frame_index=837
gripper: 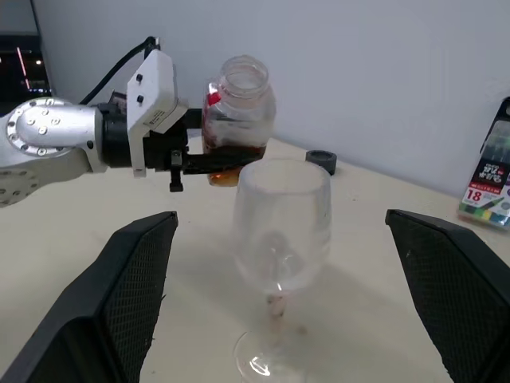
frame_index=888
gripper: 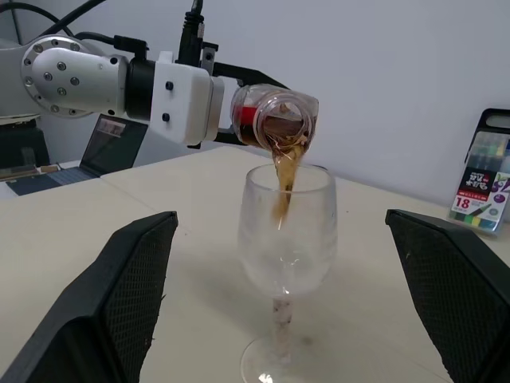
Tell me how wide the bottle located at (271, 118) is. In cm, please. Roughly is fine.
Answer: 4
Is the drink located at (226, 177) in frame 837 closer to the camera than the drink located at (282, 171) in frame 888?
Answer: No
